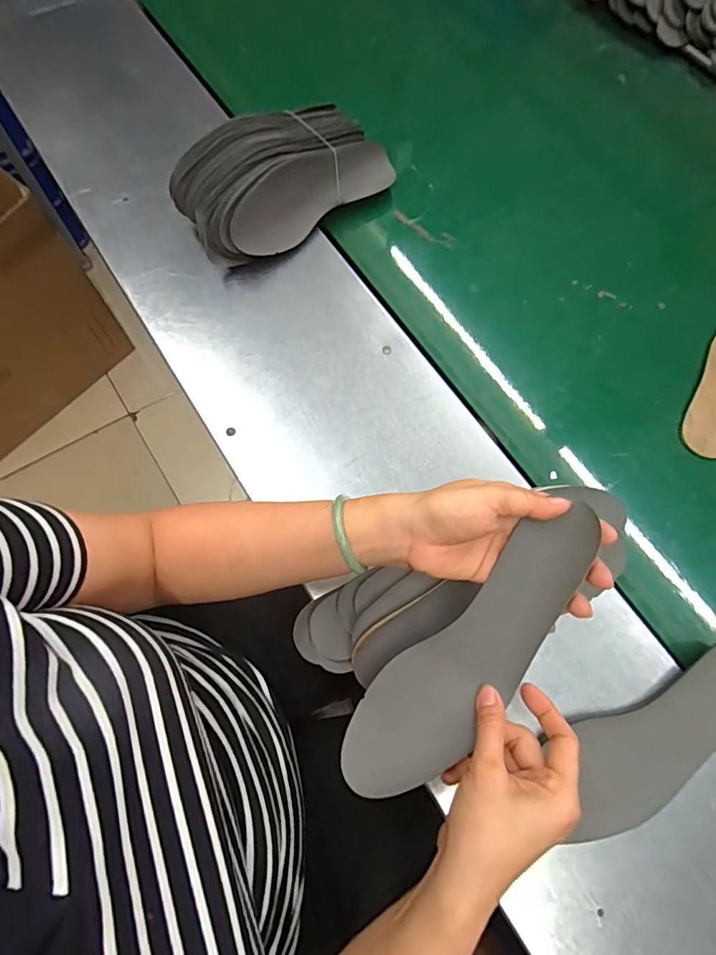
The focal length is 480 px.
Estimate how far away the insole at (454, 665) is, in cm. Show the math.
Edges: (600, 525), (352, 789)
Real size ~ 26.1 cm
Apparent size = sqrt((600 - 352)**2 + (789 - 525)**2) = 362 px
Depth = focal length * real size / apparent size = 480 * 26.1 / 362 = 34.6 cm
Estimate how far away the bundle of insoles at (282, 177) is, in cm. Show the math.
Edges: (194, 229), (358, 124)
Real size ~ 23.6 cm
Apparent size = sqrt((358 - 194)**2 + (229 - 124)**2) = 195 px
Depth = focal length * real size / apparent size = 480 * 23.6 / 195 = 58.1 cm
